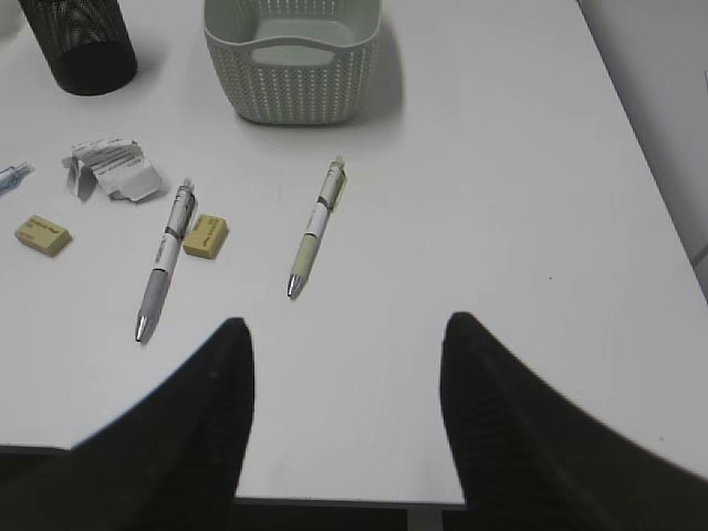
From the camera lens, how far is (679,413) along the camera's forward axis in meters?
0.348

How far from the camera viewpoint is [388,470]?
0.319 metres

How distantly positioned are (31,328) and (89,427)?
87mm

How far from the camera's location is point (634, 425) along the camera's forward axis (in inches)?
13.47

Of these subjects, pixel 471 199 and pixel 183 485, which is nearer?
pixel 183 485

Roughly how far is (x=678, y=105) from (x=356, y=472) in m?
0.419

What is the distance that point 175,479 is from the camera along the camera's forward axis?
0.071m

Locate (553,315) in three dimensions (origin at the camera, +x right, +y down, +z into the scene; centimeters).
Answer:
(14.0, 5.0, 38.7)

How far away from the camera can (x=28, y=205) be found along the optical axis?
16.92 inches

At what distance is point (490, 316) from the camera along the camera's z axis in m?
0.385

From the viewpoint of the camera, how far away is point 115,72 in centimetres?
51.4

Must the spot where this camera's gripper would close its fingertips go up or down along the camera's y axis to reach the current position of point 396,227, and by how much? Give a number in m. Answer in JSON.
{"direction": "up", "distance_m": 0.040}

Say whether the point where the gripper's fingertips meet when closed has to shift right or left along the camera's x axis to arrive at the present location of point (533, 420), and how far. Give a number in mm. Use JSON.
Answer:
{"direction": "right", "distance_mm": 27}

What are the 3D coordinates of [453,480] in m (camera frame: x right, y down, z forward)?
(0.056, 0.137, 0.317)

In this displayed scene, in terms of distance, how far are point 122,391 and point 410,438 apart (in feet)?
0.598

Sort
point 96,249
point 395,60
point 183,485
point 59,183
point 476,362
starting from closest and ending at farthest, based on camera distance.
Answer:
point 183,485, point 476,362, point 96,249, point 59,183, point 395,60

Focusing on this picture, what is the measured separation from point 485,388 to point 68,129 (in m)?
0.494

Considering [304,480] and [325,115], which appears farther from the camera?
[325,115]

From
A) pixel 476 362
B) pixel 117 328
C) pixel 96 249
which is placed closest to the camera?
pixel 476 362

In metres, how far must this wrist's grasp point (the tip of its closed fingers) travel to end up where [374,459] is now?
0.226

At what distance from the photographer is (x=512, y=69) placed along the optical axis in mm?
560

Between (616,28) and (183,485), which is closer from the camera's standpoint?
(183,485)

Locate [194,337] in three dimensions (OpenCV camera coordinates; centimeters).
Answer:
(-10.9, 6.2, 36.6)

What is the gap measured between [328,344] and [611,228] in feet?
0.813

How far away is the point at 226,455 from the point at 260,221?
339mm

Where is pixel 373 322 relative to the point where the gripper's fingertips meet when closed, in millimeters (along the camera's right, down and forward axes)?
(13, 28, 256)

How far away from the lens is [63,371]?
0.350m
